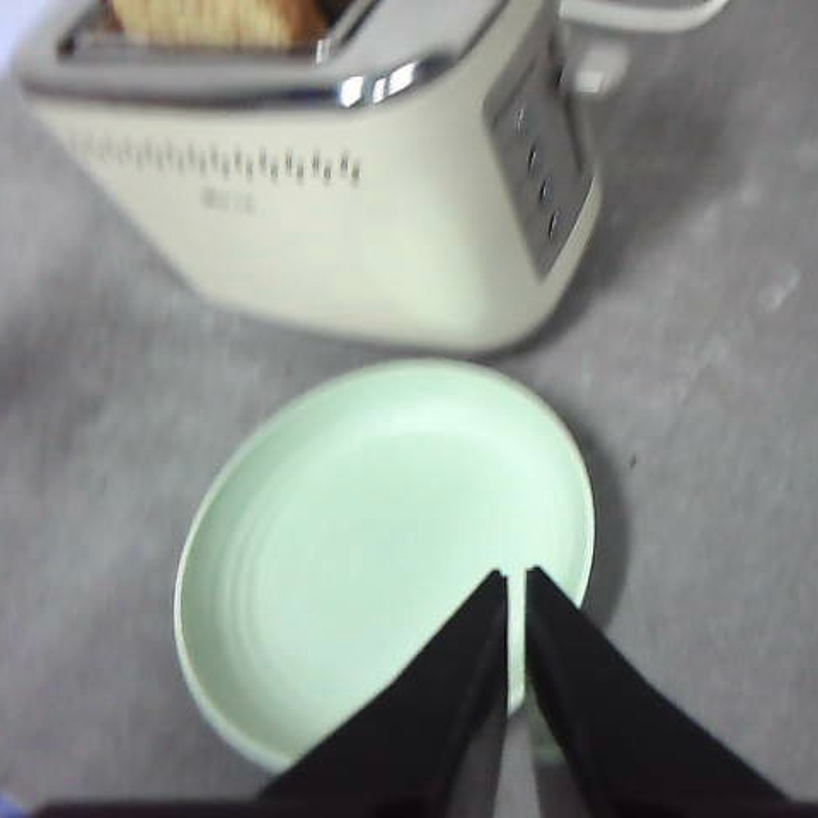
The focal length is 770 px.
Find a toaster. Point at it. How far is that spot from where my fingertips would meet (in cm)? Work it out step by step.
Where the fingertips would meet: pixel (519, 591), depth ≈ 12.3 cm
Toaster: pixel (384, 179), depth ≈ 30.7 cm
Forward = object depth - fingertip depth = 30.7 - 12.3 = 18.4 cm
Right of the fingertips ≈ -5.2 cm
Down from the fingertips ≈ -12.0 cm
Total distance = √(forward² + right² + down²) = √(18.4² + (-5.2)² + (-12.0)²) = 22.6 cm
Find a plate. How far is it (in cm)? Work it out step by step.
Position in the image: (409, 478)
Opposite edges: (175, 609), (590, 498)
Apparent size = √((590 - 175)² + (609 - 498)²) = 430 px
Actual size ≈ 19.7 cm
Depth = focal length · actual size / apparent size = 770 · 19.7 / 430 = 35.3 cm
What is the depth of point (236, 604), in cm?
36.8
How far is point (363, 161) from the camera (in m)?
0.300
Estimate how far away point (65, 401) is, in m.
0.489
